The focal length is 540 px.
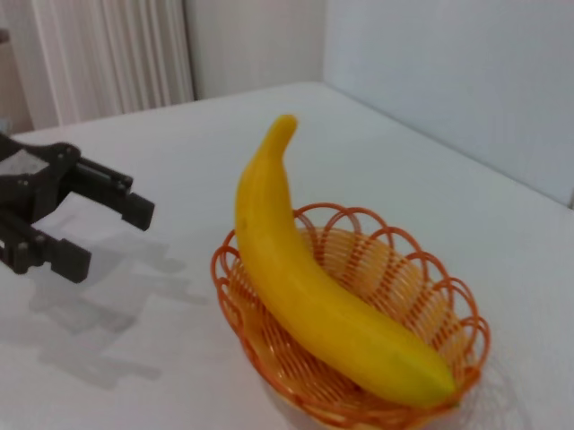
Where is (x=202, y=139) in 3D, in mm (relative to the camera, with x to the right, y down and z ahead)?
(-99, -84, 594)

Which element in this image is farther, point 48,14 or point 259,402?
point 48,14

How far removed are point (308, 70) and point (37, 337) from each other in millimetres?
681

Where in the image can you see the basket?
(453, 301)

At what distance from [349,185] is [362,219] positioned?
6.0 centimetres

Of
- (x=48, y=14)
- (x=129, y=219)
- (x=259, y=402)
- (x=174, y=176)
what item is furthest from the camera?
(x=48, y=14)

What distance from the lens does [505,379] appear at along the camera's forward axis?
11.82 inches

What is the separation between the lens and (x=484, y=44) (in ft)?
1.619

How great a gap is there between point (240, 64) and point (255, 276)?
97.6 cm

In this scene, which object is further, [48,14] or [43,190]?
[48,14]

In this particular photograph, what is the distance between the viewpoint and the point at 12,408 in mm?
289

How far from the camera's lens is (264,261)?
0.990 ft

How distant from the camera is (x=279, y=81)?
1028 millimetres

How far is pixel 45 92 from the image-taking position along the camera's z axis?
5.463 ft

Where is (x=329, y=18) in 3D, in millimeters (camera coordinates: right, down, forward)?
(48, -257, 708)

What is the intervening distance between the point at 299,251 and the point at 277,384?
7.7 centimetres

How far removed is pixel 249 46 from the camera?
113.1 cm

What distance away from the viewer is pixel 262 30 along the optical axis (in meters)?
1.055
